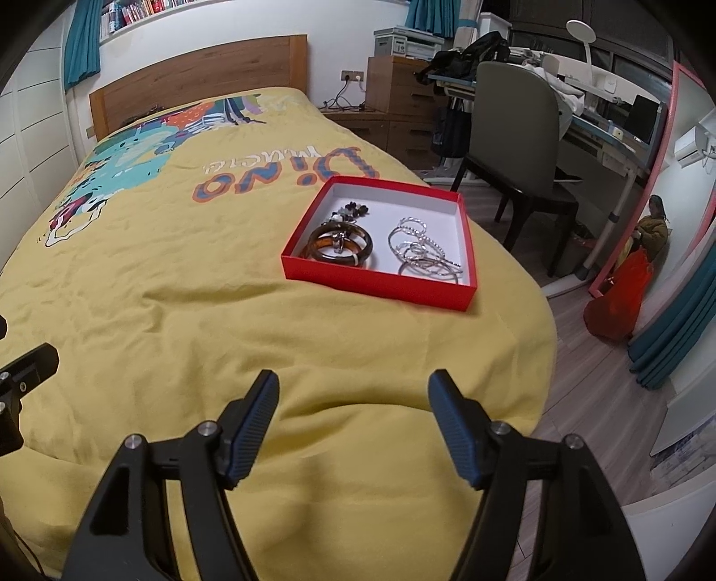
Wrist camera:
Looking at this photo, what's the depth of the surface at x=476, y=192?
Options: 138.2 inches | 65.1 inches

65.1 inches

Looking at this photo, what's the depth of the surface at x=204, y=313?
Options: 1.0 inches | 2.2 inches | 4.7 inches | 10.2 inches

10.2 inches

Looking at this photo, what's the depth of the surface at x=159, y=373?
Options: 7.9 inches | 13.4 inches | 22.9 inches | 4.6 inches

7.9 inches

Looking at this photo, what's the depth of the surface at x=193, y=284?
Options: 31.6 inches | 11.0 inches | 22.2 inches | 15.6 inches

11.0 inches

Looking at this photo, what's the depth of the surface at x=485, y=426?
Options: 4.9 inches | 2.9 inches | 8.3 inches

2.9 inches

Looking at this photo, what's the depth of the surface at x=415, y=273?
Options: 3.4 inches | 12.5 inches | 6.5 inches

12.5 inches

